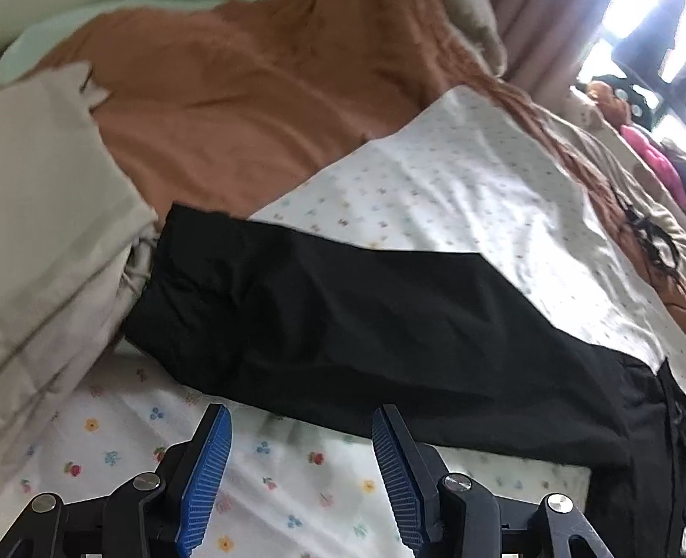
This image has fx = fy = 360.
the shirt sleeve at (296, 322) distance to camera	188 mm
the orange blanket at (248, 103) depth estimate	360 mm
distance camera to the spot at (377, 54)	513 mm
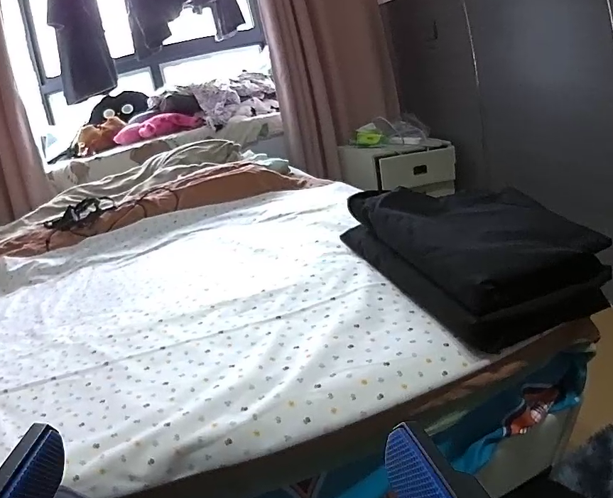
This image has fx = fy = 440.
the white nightstand at (400, 165) distance to camera	1796 mm
the white dotted sheet at (160, 345) depth estimate	543 mm
distance camera to the spot at (65, 152)	2105 mm
